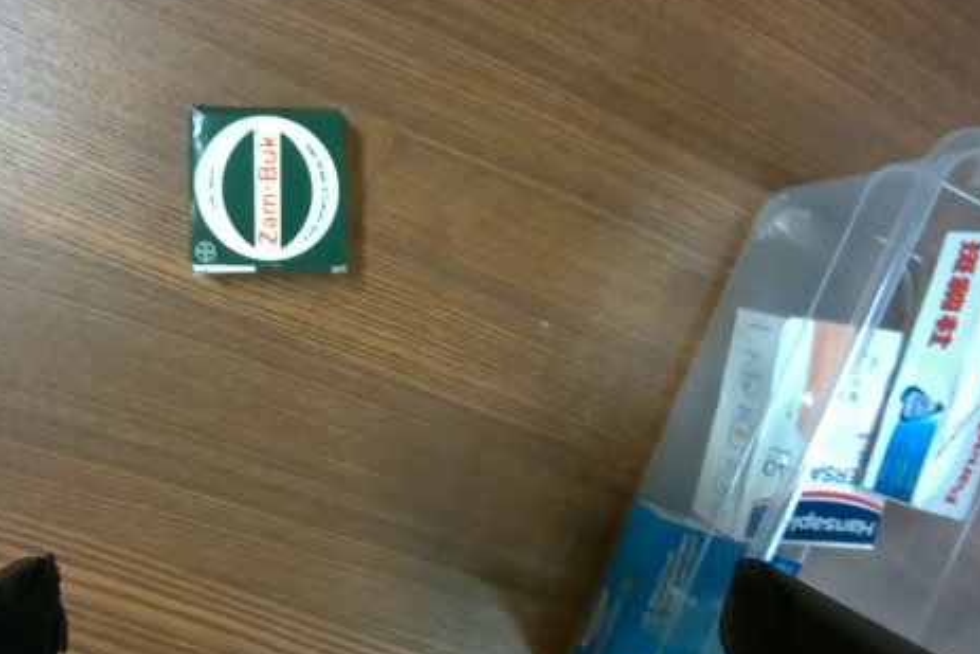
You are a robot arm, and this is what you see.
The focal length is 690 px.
Prompt: The green box at (265, 178) should sit in the middle of the final image. Trimming is not allowed, only adding canvas: which side, right or left? Format: JSON
Response: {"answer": "left"}

Prompt: After the wrist spins the camera 180 degrees about its viewing axis, where does the container at (835, 263) appear, left or right? Format: JSON
Response: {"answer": "left"}

Prompt: Someone directly behind the camera, looking where it looks, wants to face the green box at (265, 178). Should they turn right or left? Format: JSON
Response: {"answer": "left"}

